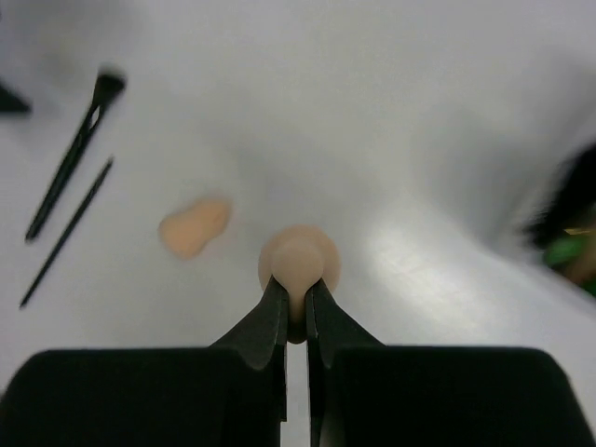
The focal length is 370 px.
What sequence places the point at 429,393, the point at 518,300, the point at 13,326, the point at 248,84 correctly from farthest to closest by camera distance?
the point at 13,326 > the point at 248,84 > the point at 518,300 > the point at 429,393

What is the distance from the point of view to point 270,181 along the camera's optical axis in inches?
12.59

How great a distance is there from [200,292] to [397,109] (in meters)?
0.23

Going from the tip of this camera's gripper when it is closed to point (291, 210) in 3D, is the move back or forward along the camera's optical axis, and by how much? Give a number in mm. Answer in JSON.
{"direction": "forward", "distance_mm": 169}

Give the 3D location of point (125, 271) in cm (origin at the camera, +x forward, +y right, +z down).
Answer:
(33.4, -16.5, 4.0)

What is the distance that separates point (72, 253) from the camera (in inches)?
13.40

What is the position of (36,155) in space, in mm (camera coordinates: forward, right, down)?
(345, -255, -70)

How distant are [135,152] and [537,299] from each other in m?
0.37

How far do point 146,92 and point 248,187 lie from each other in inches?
5.13

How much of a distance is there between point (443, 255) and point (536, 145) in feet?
0.38

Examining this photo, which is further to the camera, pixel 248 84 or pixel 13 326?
pixel 13 326

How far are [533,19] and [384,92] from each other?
0.435 ft

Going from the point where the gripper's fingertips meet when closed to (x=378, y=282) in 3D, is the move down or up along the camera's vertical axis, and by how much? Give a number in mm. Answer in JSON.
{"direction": "down", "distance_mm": 24}

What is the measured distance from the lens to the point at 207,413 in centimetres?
3.0

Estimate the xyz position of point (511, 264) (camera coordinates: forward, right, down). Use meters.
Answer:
(0.296, 0.169, 0.029)

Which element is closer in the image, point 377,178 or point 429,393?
point 429,393

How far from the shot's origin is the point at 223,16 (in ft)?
1.07

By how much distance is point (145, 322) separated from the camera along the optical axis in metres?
0.33

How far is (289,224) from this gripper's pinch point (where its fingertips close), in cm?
17.1

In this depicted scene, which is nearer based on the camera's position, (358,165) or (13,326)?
(358,165)

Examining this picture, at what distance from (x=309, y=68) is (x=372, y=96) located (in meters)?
0.06

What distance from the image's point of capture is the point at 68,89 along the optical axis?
1.120 feet

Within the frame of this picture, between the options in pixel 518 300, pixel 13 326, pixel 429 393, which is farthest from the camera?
pixel 13 326

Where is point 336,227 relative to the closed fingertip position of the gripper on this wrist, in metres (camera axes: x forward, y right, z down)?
(0.164, 0.030, -0.022)

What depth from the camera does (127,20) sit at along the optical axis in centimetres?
33.5

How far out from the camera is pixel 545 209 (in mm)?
245

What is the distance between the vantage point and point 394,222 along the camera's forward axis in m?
0.31
